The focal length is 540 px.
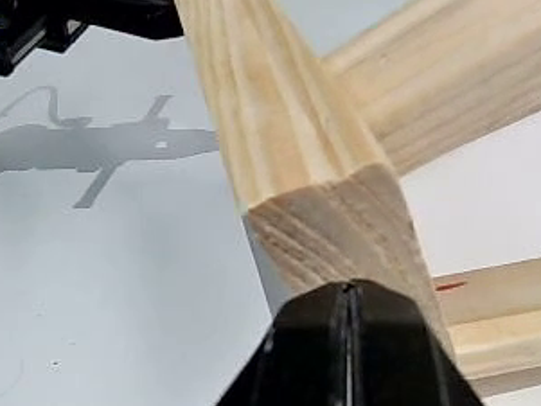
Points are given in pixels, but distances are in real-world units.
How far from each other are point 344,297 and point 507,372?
0.142m

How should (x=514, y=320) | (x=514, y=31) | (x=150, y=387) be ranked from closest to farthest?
(x=514, y=31), (x=514, y=320), (x=150, y=387)

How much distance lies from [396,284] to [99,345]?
0.204 metres

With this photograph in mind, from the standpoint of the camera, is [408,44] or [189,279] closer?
[408,44]

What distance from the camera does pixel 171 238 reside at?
0.323 m

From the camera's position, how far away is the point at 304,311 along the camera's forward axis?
8.4 centimetres

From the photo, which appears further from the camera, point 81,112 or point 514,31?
point 81,112

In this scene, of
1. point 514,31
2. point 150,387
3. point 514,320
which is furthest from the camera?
point 150,387

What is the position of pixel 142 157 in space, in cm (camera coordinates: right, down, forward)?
(-8.6, -3.0, 39.5)

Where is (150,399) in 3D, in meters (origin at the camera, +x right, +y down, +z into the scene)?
(-0.052, 0.086, 0.240)

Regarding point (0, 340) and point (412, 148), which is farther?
point (0, 340)

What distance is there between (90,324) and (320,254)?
0.213m

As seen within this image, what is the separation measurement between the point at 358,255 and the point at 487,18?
0.058 metres

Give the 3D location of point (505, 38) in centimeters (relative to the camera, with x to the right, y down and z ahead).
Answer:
(4.9, -3.4, 11.1)

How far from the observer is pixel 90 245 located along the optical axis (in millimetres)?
336

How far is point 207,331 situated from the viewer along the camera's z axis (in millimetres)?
262

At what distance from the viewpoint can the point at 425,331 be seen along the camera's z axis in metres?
0.074

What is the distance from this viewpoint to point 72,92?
1.646 feet

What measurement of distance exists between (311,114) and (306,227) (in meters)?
0.025

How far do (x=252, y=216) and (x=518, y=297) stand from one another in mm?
140

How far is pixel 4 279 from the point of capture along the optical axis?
0.334 meters

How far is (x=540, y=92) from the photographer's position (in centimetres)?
11.4

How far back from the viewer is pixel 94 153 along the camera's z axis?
41.6cm
